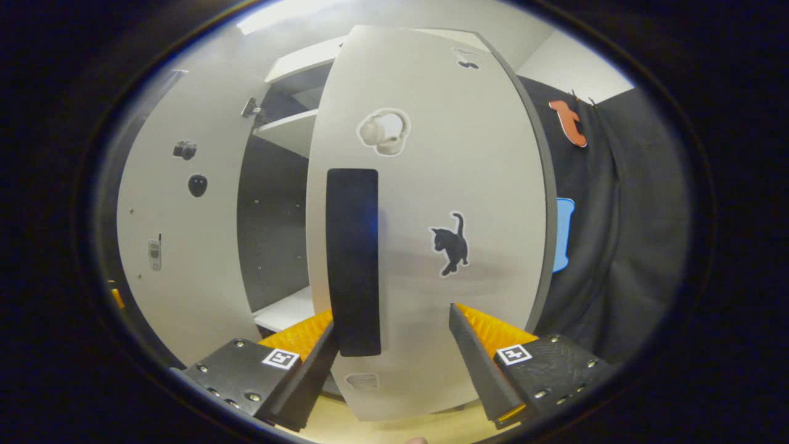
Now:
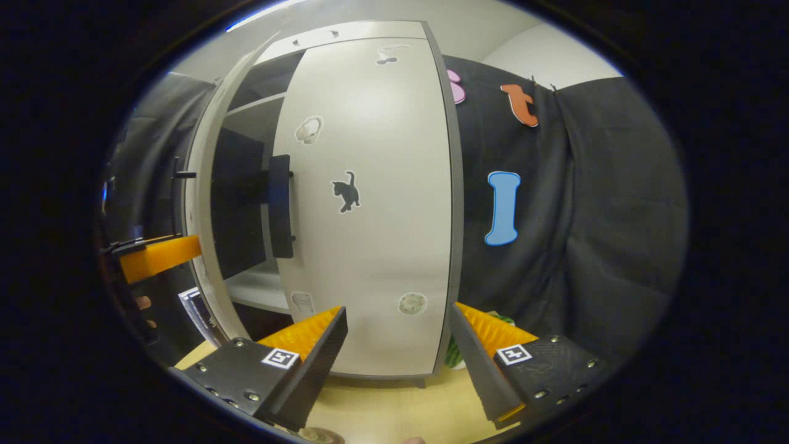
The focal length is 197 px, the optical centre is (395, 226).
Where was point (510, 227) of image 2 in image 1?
[563, 254]
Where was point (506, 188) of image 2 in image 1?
[563, 214]
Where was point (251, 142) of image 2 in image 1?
[297, 158]
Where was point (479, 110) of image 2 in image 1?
hidden
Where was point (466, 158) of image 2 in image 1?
hidden
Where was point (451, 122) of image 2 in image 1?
[548, 159]
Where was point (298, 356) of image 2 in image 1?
on the gripper
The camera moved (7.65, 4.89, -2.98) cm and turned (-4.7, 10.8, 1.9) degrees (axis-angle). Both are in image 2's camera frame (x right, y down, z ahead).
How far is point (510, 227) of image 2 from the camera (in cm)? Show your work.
In image 1: (563, 254)
Lens distortion: too large to triangulate
Depth ≈ 67.7 cm
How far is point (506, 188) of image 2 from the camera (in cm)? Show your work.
In image 1: (563, 214)
Lens distortion: too large to triangulate
Depth ≈ 64.8 cm
